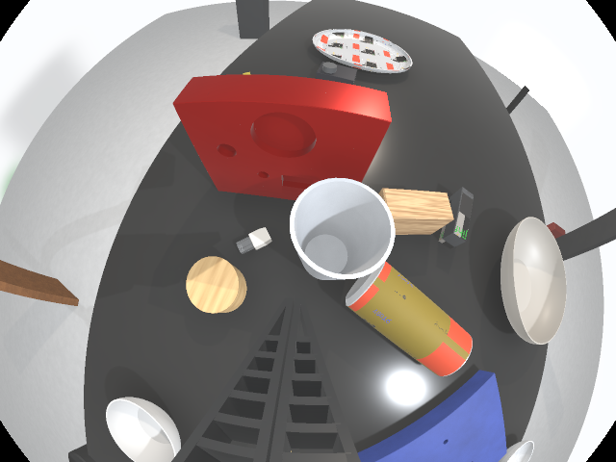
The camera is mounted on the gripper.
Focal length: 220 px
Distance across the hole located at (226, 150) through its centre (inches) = 0.7 inches
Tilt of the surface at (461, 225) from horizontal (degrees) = 1 deg
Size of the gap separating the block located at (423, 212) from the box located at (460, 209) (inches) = 0.5 inches
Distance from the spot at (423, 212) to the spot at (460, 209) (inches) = 2.9 inches
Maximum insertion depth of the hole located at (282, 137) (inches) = 0.3 inches
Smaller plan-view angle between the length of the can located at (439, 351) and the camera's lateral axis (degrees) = 40 deg
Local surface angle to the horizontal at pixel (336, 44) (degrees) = 0 deg
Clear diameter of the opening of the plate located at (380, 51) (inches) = 8.5 inches
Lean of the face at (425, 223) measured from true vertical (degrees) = 0 deg
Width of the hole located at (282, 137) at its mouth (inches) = 1.9 inches
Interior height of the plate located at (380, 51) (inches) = 0.7 inches
